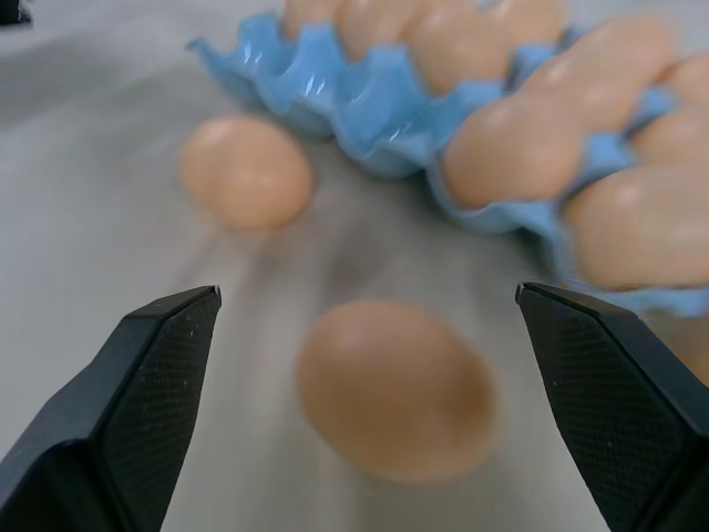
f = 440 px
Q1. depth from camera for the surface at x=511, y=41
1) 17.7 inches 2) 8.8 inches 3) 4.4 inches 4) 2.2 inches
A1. 2

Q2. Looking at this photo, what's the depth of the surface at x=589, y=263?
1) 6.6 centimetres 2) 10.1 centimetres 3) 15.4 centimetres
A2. 3

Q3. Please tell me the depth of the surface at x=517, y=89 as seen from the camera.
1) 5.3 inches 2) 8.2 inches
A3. 2

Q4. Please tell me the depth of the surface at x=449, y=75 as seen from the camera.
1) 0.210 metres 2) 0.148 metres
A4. 1

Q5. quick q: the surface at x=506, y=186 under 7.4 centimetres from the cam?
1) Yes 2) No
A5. 2

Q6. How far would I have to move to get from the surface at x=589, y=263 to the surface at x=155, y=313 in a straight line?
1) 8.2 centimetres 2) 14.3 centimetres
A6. 2

